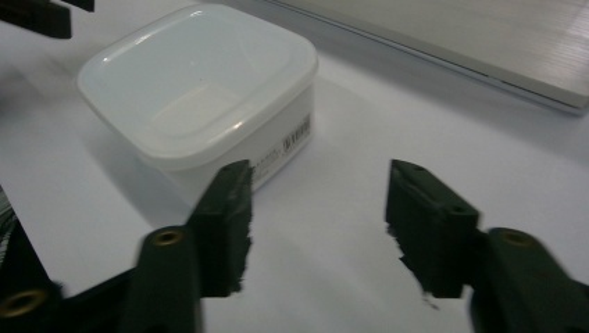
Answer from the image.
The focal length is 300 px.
width of the container? -> 12.9 cm
Find the distance between the container and the camera. -> 16.7 cm
